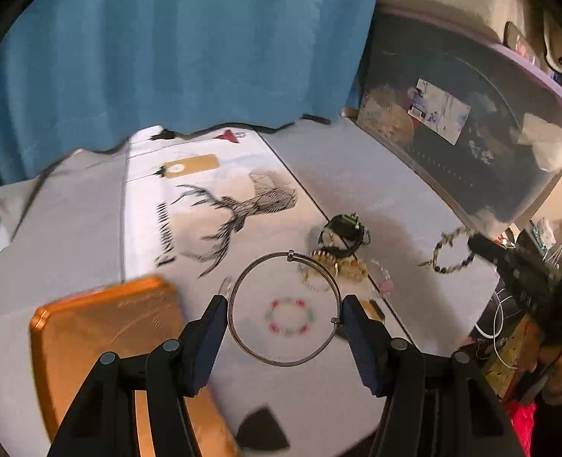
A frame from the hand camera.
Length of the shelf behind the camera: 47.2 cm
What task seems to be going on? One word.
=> Sorting
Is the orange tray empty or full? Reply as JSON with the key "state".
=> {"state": "empty"}
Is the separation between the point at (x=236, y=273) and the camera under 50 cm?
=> Yes
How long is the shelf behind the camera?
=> The shelf behind the camera is 47.2 cm long.
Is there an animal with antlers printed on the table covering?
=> Yes, a deer with antlers is printed on it.
